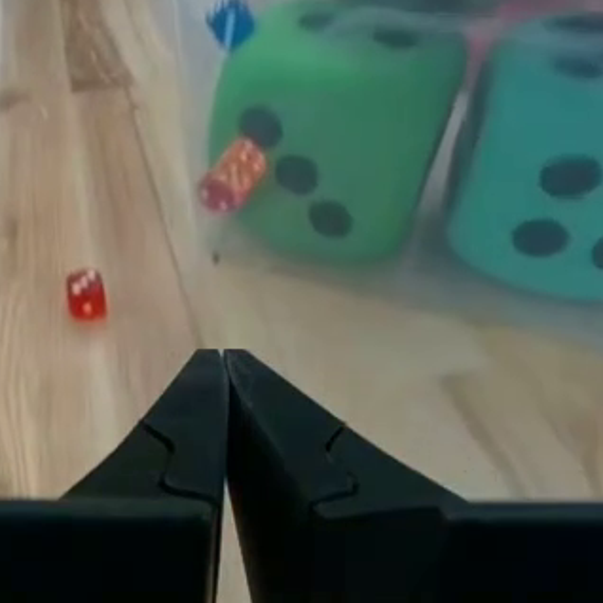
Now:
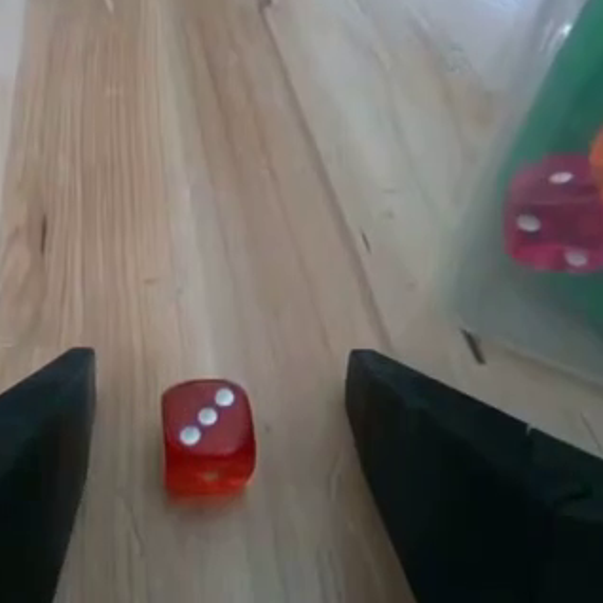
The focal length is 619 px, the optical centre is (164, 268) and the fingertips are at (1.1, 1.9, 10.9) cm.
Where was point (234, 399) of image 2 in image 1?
[94, 274]
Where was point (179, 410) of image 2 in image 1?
[72, 281]
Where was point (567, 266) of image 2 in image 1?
[221, 209]
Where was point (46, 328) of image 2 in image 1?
[18, 271]
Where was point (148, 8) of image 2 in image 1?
[67, 115]
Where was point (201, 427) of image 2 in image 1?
[81, 284]
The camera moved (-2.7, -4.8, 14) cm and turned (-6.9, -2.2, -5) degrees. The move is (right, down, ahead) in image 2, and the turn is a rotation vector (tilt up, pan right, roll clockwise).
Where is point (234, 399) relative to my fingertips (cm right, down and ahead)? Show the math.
Same point in image 1: (94, 274)
Lens distortion: small
Corrected for the turn = (94, 274) rotated by (6.9, 2.2, 5) degrees = (121, 194)
Shift in y = 194 − 399 = -205 px
Pixels from centre = 194 − 268 = -74 px
Depth = (focal length × move down − pixels from centre × move ahead) / shift = (619 × (-4.8) − (-74) × 14) / (-205) = (-2971.2 − (-1036)) / (-205) = -1935.2 / (-205) = 9.4 cm
Right of the camera = (x − centre x) × depth / focal length = (234 − 164) × 9.4 / 619 = 1.1 cm
Down from the camera = (y − centre y) × depth / focal length = (399 − 268) × 9.4 / 619 = 2.0 cm
Offset = (right, down, depth) − fingertips = (1.1, 2.0, 9.4) − (1.1, 1.9, 10.9) = (0.0, 0.1, -1.5) cm
Would closing now pinch that exact spot? yes
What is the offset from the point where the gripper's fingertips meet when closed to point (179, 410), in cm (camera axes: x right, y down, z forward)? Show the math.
Same point in image 1: (72, 281)
Lens distortion: small
Corrected for the turn = (72, 281) rotated by (6.9, 2.2, 5) degrees = (98, 199)
Shift in y = 199 − 410 = -211 px
Pixels from centre = 199 − 268 = -69 px
Depth = (focal length × move down − pixels from centre × move ahead) / shift = (619 × (-4.8) − (-69) × 14) / (-211) = (-2971.2 − (-966)) / (-211) = -2005.2 / (-211) = 9.5 cm
Right of the camera = (x − centre x) × depth / focal length = (179 − 164) × 9.5 / 619 = 0.2 cm
Down from the camera = (y − centre y) × depth / focal length = (410 − 268) × 9.5 / 619 = 2.2 cm
Offset = (right, down, depth) − fingertips = (0.2, 2.2, 9.5) − (1.1, 1.9, 10.9) = (-0.9, 0.3, -1.4) cm
Would closing now pinch that exact spot? yes
